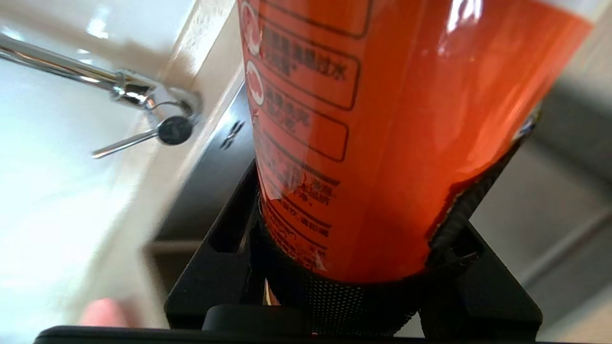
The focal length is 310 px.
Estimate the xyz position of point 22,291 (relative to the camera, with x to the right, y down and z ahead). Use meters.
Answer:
(-0.535, 0.215, 0.582)

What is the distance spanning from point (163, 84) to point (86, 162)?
201mm

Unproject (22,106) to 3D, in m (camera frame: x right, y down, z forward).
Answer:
(-0.364, -0.089, 0.395)

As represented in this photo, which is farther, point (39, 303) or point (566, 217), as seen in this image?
point (39, 303)

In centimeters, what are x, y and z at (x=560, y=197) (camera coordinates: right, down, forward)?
(29.5, 2.4, 36.3)

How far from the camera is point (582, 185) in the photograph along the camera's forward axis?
0.352m

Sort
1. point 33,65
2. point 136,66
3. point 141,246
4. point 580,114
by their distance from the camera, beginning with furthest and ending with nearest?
point 141,246 → point 136,66 → point 33,65 → point 580,114

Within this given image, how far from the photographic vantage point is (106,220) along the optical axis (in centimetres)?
57.3

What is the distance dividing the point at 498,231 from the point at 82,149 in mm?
602

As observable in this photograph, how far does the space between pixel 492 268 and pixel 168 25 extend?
0.464 m

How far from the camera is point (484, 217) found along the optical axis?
1.347 feet

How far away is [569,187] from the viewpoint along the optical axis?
36.0 centimetres

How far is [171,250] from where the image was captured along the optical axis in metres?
0.541

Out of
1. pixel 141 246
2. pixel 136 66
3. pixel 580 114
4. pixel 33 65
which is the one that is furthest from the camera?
pixel 141 246

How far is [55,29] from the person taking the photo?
0.351 metres

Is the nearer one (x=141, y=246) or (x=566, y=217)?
(x=566, y=217)

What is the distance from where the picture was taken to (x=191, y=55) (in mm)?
451

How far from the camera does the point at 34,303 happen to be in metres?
0.616

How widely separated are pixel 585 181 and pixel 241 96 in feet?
1.402

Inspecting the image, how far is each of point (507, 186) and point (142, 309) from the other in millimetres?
568

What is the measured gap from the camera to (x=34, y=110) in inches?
15.92

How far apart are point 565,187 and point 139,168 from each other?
2.017 ft

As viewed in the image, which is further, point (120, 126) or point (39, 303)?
point (39, 303)
